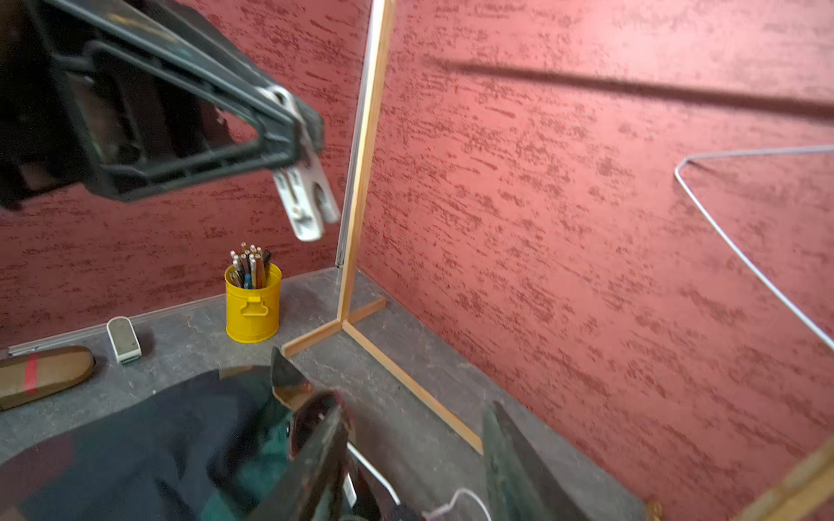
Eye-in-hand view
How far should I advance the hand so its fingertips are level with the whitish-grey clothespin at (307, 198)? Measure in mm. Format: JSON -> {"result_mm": 55}
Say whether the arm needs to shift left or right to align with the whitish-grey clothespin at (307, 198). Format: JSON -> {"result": "left"}
